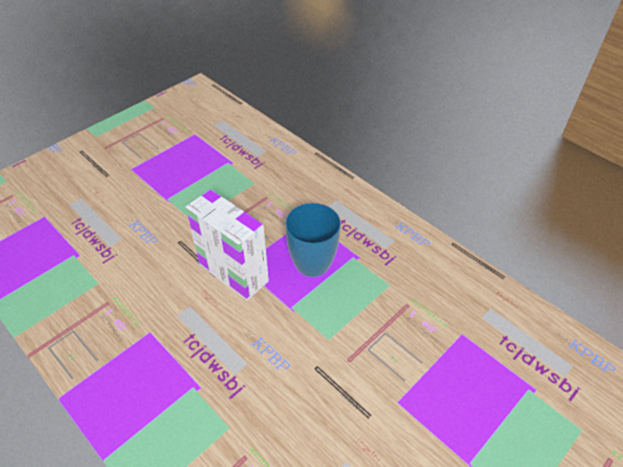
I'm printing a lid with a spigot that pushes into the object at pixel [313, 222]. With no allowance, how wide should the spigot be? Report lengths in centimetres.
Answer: 6.5
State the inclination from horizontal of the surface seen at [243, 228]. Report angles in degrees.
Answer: 0
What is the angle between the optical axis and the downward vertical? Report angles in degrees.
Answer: 41
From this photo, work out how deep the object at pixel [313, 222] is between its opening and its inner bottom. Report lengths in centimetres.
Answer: 7.6
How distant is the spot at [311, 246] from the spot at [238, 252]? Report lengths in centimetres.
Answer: 8.9
